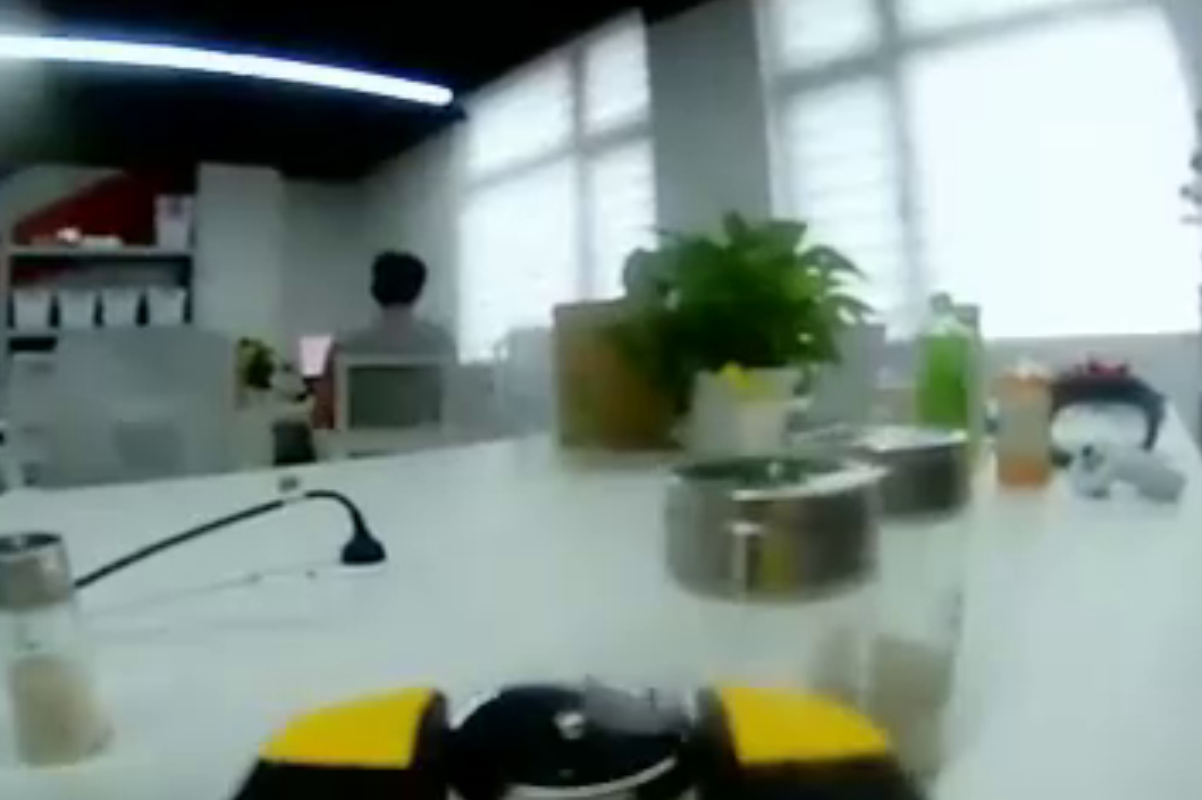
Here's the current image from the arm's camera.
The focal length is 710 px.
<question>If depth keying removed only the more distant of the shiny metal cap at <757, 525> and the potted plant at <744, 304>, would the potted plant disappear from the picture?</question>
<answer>yes</answer>
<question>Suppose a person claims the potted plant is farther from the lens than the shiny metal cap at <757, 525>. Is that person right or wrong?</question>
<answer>right</answer>
